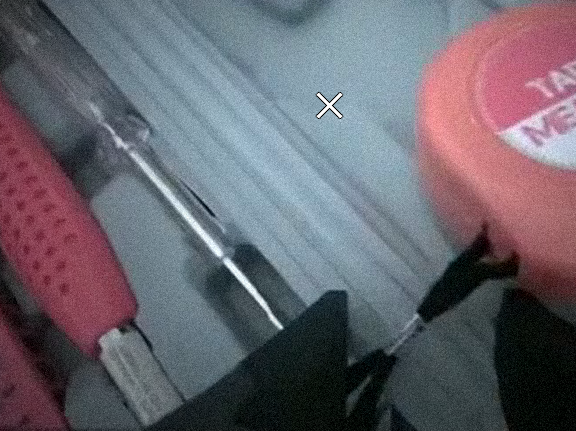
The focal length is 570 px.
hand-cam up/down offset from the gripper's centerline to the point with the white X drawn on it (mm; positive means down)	-30
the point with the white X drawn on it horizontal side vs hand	left
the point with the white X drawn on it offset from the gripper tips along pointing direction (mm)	52
